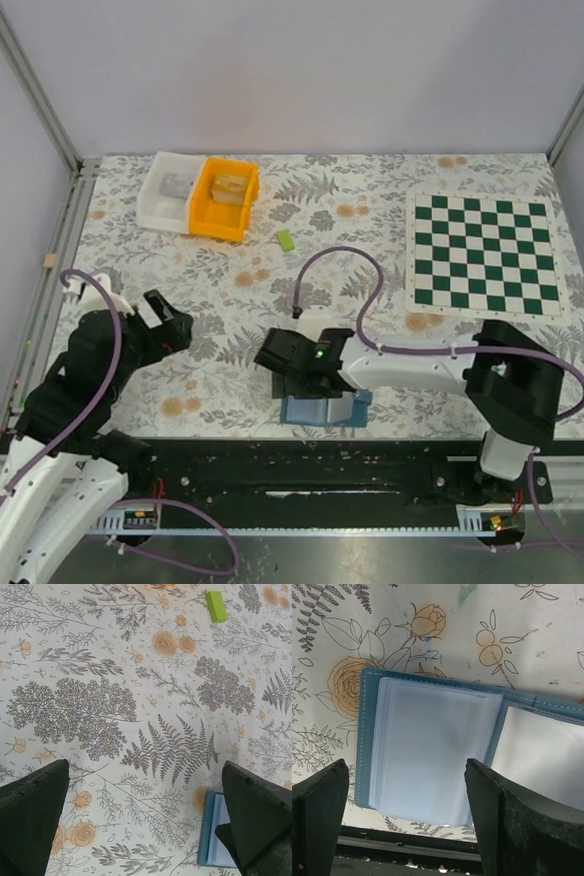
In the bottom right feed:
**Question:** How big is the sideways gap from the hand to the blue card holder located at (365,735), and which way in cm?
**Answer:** 2.7 centimeters to the left

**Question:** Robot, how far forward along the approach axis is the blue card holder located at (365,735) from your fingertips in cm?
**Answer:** About 2.5 centimeters

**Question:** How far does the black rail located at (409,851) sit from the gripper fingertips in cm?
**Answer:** About 10.8 centimeters

